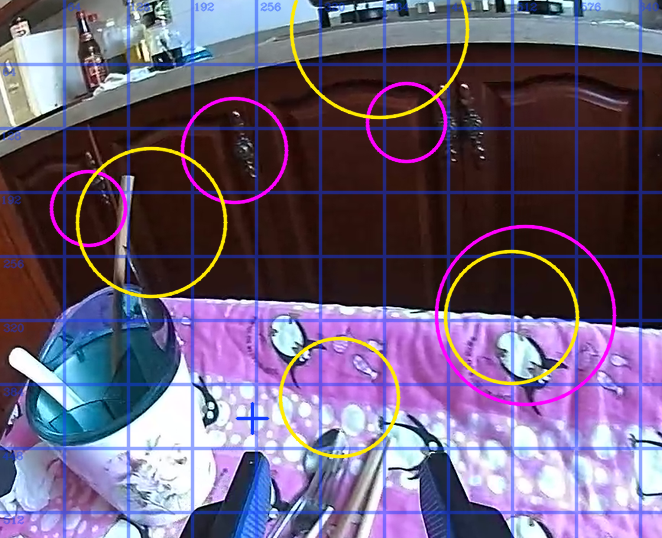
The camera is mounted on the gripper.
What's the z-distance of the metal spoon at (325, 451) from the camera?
roughly 13.2 in
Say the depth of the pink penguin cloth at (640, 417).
roughly 10.8 in
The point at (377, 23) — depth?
roughly 30.1 in
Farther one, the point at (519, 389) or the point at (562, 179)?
the point at (562, 179)
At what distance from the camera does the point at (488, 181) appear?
roughly 33.7 in
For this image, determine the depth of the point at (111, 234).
roughly 44.6 in
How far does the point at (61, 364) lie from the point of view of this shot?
roughly 12.2 in
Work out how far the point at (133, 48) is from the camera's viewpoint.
roughly 45.2 in
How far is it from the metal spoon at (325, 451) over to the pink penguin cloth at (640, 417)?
roughly 9.4 in
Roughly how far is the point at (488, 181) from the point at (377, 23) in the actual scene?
roughly 14.2 in
